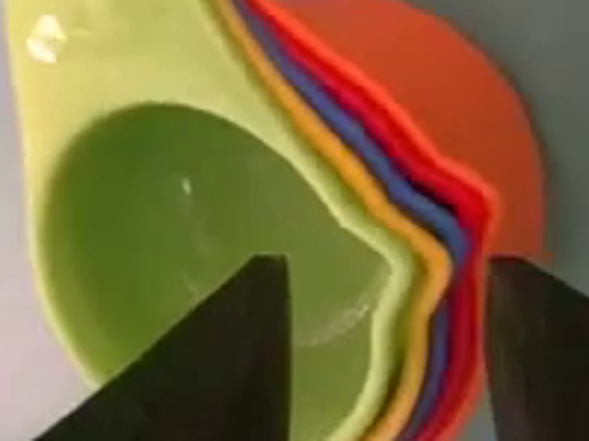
what is distance between the spot at 108,182 and the spot at 279,119
Report lengths in centimeters. A rough figure will do. Just the number.
5
At which pixel can you see the green cup, and how far away, in centimeters? Not visible? Then just say "null".
176,226, 18 centimeters
